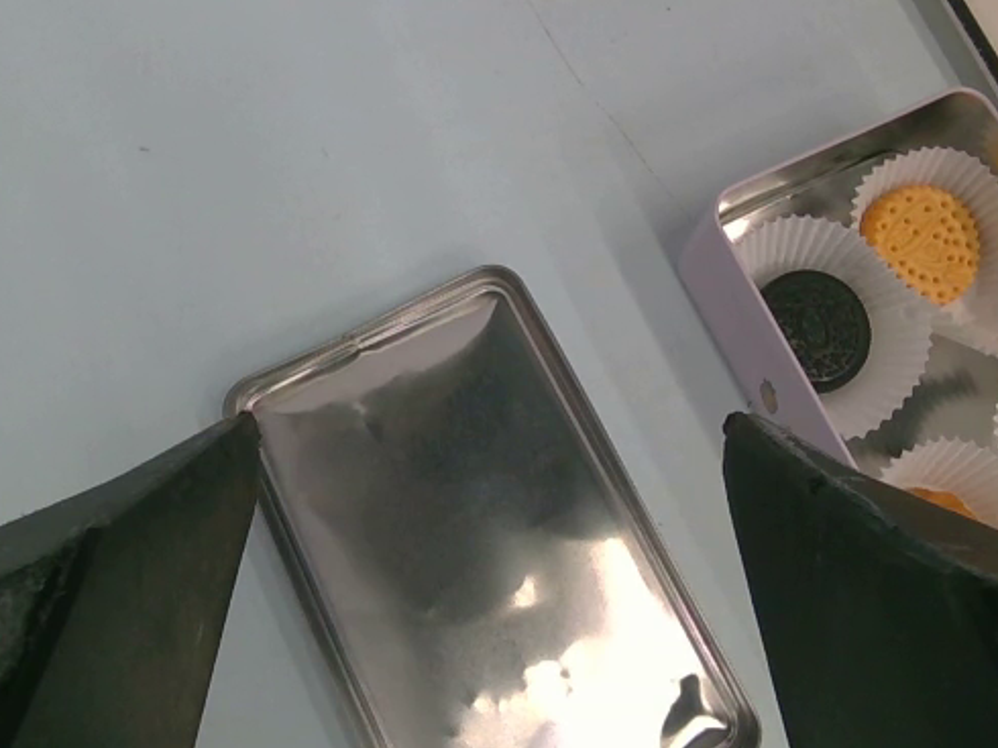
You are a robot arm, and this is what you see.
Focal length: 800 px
[request] Dragging the black cookie at pixel <823, 321> to the right in the image: toward the centre or away from the centre?
[reply] away from the centre
[request] From the camera's view, which way would the black cookie at pixel <823, 321> have to be slid to move it away from the gripper, left or right?
[reply] right
